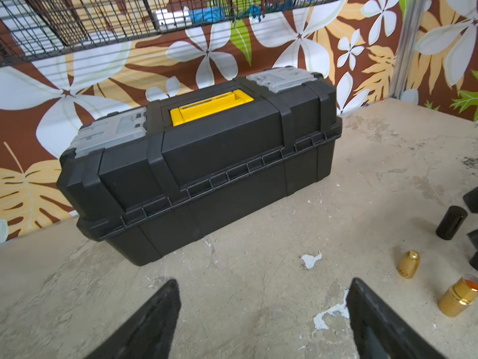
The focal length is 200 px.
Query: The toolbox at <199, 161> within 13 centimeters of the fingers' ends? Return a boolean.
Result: False
